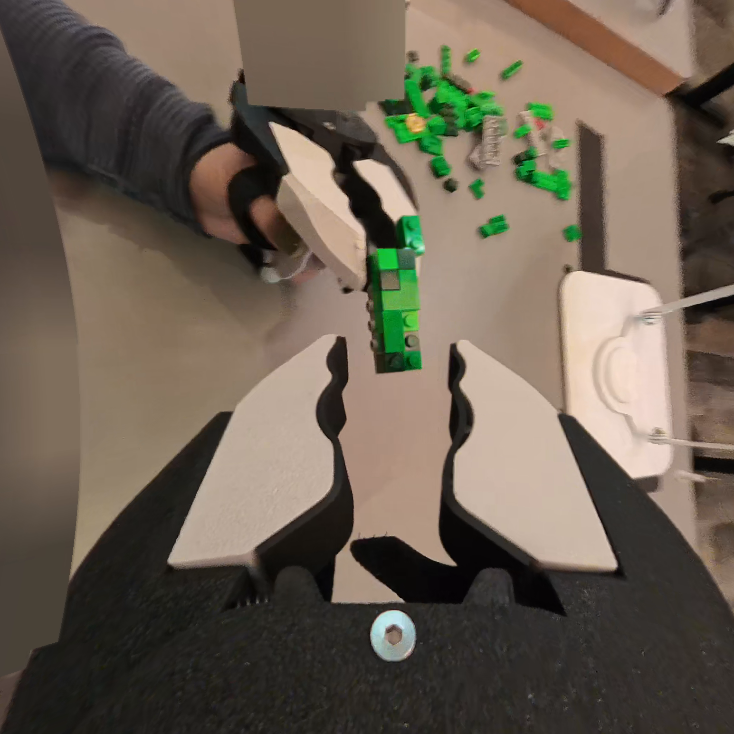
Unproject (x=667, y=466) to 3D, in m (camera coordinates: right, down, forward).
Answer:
(0.357, 0.118, 0.422)

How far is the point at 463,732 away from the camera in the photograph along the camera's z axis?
0.133ft

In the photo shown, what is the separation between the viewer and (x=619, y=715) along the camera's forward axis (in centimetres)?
4.0

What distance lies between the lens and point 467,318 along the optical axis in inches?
13.65

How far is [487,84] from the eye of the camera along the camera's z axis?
15.10 inches

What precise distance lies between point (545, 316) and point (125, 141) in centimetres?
36.2

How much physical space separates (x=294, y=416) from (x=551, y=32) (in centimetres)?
56.8

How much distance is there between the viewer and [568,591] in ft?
0.181

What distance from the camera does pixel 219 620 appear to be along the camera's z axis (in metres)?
0.052

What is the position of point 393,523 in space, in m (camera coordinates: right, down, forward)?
(0.023, 0.123, 0.299)

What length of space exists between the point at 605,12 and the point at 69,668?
0.656m

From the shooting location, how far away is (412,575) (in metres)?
0.251

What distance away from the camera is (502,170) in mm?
380

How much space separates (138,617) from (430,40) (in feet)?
1.547

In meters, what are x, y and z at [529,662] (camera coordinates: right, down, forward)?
(0.020, 0.036, 0.045)

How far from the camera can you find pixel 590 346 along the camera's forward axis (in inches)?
15.55
